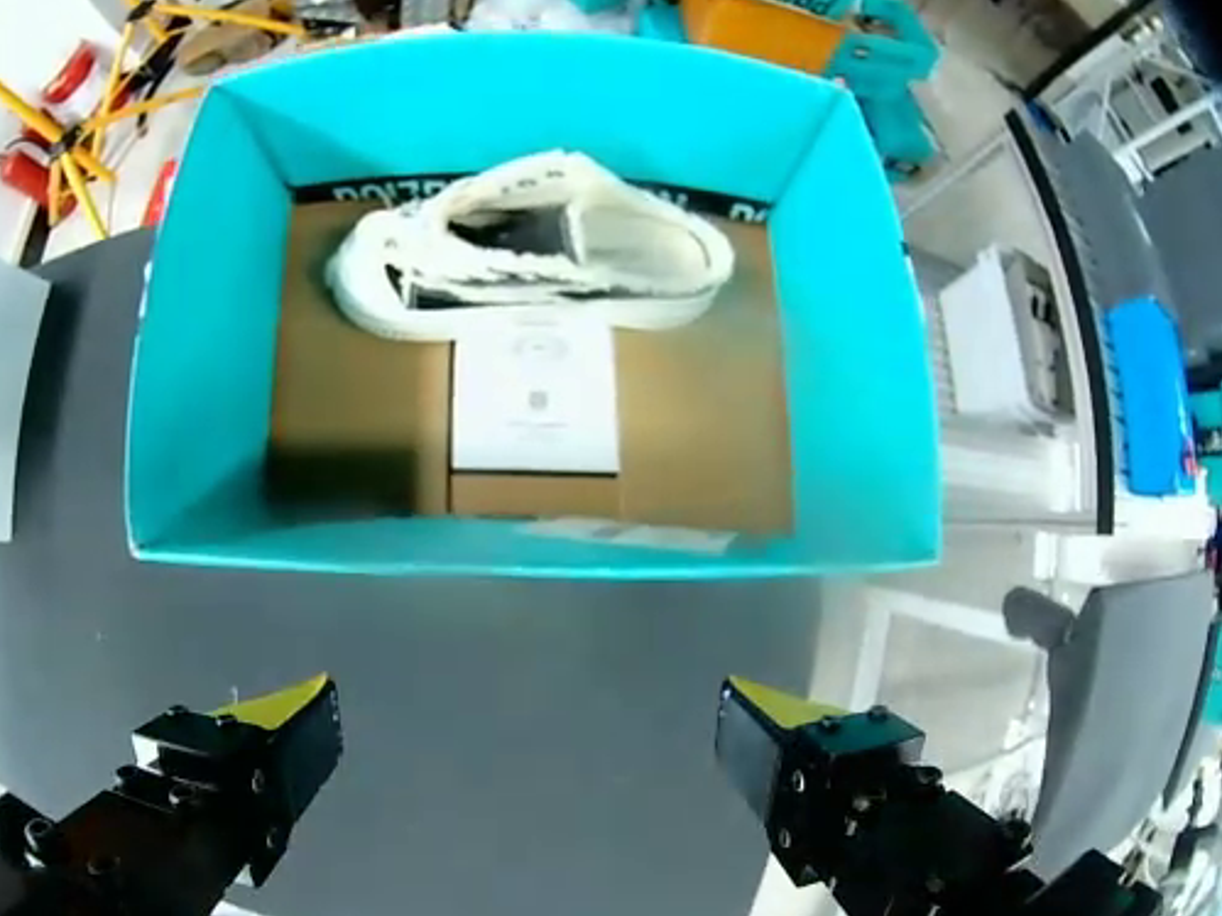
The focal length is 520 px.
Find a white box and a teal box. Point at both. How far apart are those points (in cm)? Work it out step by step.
White box: at (535, 390), depth ~ 35.3 cm
Teal box: at (277, 128), depth ~ 24.9 cm
Difference in the image plane ~ 24.7 cm
Depth difference = 35.3 - 24.9 = 10.4 cm
Total distance = sqrt(difference in the image plane**2 + depth difference**2) = sqrt(24.7**2 + 10.4**2) = 26.8 cm
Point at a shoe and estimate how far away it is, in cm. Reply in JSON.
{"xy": [544, 233], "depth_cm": 27.9}
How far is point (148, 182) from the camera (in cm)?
105.7
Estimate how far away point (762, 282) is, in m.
0.349
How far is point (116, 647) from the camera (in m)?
0.347
